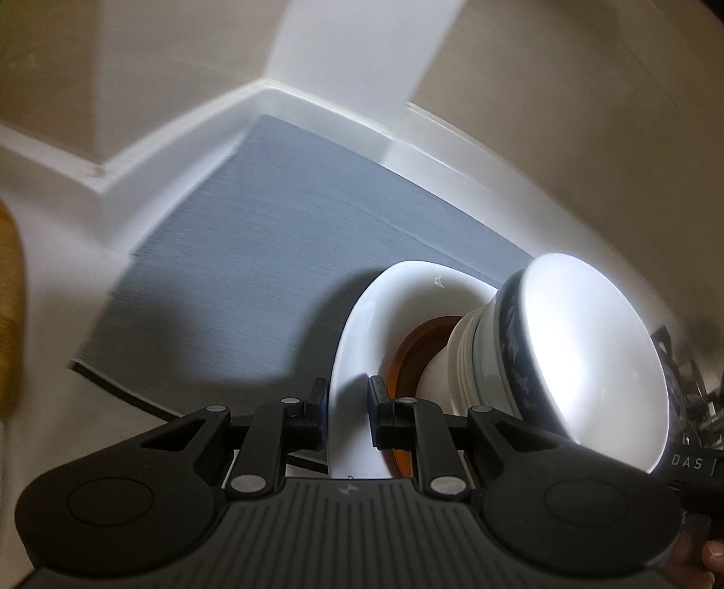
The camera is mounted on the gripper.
checking depth order, point <119, 145> or point <522, 209> nearer the camera?
point <119, 145>
checking depth order, point <257, 337> or point <463, 550> nearer the camera?
point <463, 550>
checking depth order, point <447, 55> or point <311, 88> nearer the camera?
point <311, 88>
Quick one: depth of point <388, 201>? In cm, please. Just the number.
28.6
